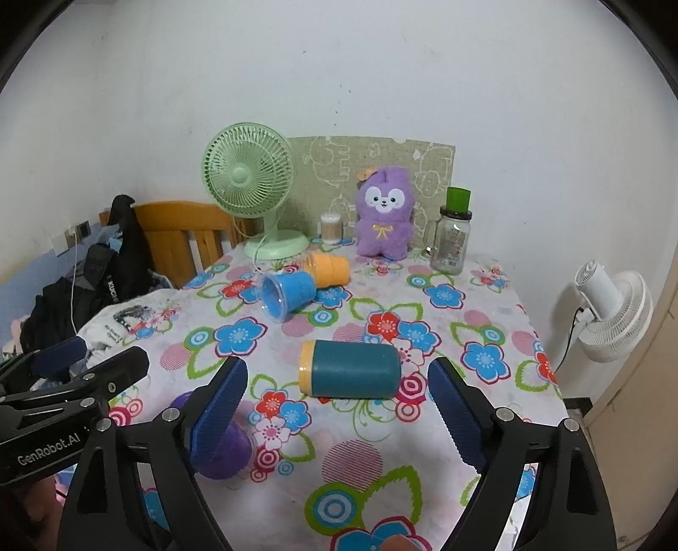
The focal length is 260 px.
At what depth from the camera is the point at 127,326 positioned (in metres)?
0.492

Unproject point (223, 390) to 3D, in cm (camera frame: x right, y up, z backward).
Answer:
(-4.2, -3.7, -8.6)

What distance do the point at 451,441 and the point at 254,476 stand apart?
0.678 ft

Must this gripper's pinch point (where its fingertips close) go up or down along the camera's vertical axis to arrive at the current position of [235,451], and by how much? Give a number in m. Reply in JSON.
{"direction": "down", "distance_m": 0.107}

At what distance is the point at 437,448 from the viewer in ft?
0.730

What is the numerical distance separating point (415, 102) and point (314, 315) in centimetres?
55.3

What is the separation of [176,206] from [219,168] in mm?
417

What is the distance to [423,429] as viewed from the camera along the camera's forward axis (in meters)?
0.245

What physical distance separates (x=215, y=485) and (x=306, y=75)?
2.704ft

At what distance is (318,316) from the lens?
0.422 m

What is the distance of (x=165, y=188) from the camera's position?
2.533 feet

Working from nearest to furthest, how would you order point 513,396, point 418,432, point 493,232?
point 418,432 < point 513,396 < point 493,232

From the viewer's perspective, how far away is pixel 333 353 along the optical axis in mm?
275

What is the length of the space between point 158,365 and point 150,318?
142 mm

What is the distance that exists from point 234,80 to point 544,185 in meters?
0.929

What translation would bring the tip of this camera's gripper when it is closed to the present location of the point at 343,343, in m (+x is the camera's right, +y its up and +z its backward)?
(0.007, -0.024, -0.164)

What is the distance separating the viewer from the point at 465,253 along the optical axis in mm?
517

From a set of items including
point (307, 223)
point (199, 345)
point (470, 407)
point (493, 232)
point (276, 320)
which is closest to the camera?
point (470, 407)

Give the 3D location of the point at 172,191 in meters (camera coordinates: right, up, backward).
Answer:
(-0.607, 0.363, -0.772)

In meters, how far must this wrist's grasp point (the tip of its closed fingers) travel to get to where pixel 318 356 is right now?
0.147

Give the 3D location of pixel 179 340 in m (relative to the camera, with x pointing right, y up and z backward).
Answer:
(-0.255, -0.082, -0.363)

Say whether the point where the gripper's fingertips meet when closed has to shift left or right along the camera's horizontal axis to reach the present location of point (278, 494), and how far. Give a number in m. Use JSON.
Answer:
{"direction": "left", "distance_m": 0.056}

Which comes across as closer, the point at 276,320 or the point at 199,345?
the point at 199,345

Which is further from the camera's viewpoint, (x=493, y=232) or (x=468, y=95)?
(x=493, y=232)

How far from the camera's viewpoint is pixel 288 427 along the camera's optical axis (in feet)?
0.825

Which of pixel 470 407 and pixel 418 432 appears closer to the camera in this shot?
pixel 470 407

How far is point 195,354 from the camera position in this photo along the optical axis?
13.40 inches
